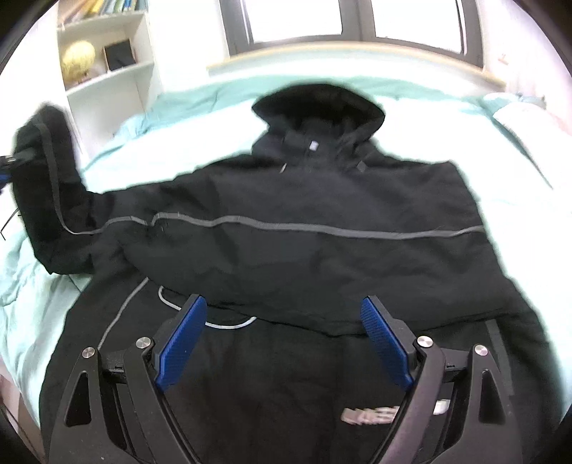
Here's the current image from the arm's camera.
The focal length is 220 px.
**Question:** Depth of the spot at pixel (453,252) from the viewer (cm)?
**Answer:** 17.8 cm

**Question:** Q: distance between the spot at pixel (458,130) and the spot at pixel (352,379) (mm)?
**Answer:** 670 mm

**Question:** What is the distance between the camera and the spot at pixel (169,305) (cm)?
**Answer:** 17.2 cm

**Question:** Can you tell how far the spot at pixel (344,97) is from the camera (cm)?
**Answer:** 35.1 cm

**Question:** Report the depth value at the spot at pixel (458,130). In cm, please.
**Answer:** 42.1 cm

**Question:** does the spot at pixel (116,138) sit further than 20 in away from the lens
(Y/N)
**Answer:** Y

